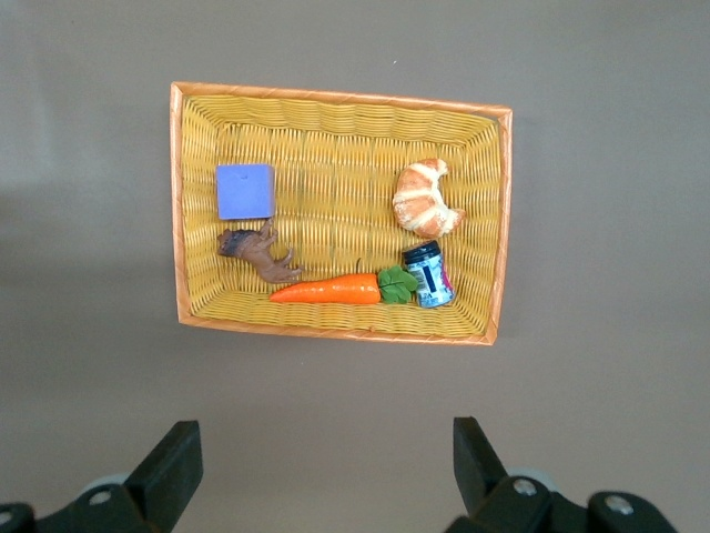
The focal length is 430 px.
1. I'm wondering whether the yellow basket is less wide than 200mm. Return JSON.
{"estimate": false}
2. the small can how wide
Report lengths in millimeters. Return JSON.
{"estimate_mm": 37}
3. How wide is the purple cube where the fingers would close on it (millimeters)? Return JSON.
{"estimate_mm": 64}
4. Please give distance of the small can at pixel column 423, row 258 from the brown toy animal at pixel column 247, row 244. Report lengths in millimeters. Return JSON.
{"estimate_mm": 218}
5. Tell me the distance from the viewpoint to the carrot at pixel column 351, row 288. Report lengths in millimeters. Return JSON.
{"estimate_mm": 545}
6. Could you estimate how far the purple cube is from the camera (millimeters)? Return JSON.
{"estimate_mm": 496}
